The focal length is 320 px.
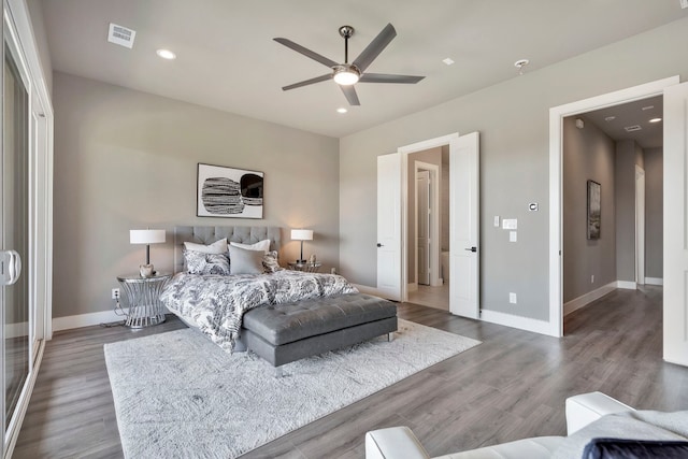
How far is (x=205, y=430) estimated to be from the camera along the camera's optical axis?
6.26 ft

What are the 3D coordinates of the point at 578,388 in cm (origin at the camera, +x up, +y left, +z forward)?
(-122, -180, 244)

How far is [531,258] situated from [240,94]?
4380 mm

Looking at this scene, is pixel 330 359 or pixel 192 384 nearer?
pixel 192 384

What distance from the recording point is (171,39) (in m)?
3.15

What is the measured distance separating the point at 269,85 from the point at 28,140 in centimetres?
251

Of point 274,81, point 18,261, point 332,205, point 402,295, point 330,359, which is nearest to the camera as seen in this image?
point 18,261

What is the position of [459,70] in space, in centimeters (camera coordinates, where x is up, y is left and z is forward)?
(188, -137, 377)

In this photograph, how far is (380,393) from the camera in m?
2.38

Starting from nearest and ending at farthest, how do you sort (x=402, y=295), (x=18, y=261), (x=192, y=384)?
(x=18, y=261) < (x=192, y=384) < (x=402, y=295)

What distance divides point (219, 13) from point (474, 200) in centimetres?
358

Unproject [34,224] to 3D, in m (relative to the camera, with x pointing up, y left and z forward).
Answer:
(0.05, 2.96, 3.05)

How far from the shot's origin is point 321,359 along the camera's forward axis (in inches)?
116

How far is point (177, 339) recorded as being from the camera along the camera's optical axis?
3.50 metres

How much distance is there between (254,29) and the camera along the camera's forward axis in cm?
299

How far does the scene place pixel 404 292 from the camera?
543 centimetres

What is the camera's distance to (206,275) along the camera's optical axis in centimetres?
412

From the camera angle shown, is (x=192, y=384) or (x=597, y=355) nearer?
(x=192, y=384)

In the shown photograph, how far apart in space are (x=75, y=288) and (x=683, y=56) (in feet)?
22.4

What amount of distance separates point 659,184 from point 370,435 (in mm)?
9172

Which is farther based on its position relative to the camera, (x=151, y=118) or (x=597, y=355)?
(x=151, y=118)

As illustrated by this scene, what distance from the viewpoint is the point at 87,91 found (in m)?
3.98

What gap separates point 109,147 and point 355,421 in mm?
4376
